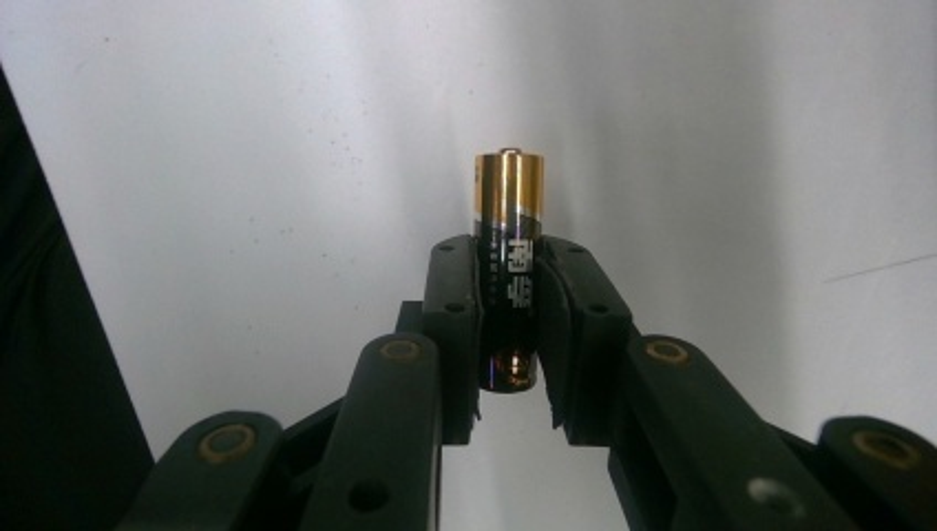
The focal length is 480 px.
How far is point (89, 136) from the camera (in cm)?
13.2
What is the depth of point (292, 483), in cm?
6.1
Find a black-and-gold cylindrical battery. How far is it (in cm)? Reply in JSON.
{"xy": [509, 171], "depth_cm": 9.3}
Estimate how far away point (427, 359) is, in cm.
7.0
